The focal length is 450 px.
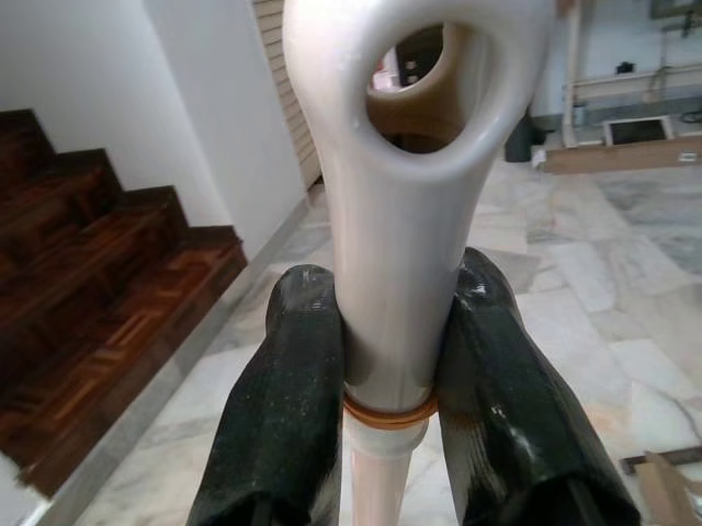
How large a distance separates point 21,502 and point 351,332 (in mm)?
1180

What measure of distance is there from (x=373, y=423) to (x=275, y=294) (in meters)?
0.03

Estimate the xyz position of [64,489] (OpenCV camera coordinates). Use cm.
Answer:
(-64.0, 50.4, 98.7)

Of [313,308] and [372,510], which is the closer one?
[313,308]

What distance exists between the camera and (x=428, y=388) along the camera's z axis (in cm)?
9.0

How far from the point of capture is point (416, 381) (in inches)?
3.36

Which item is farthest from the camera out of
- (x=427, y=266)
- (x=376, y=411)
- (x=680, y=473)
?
(x=680, y=473)

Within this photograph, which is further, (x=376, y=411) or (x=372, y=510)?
(x=372, y=510)

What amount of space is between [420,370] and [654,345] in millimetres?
1222

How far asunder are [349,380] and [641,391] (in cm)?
112.6

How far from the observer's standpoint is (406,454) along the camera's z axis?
0.380ft

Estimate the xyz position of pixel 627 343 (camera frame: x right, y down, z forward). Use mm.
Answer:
(665, 201, 1087)

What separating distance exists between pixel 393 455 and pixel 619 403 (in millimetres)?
1056

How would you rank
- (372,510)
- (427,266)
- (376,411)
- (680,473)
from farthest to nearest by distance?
(680,473)
(372,510)
(376,411)
(427,266)

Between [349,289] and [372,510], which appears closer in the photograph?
[349,289]

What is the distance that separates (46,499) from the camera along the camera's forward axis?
956 mm

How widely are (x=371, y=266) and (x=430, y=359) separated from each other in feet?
0.09

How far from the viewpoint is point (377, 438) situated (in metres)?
0.10

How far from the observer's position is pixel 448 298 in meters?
0.08

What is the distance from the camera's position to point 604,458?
0.07 metres

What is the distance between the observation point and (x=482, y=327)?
0.07 metres

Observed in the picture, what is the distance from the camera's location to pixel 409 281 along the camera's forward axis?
0.07 meters

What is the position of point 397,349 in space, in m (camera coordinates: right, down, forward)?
(0.007, 0.015, 0.077)
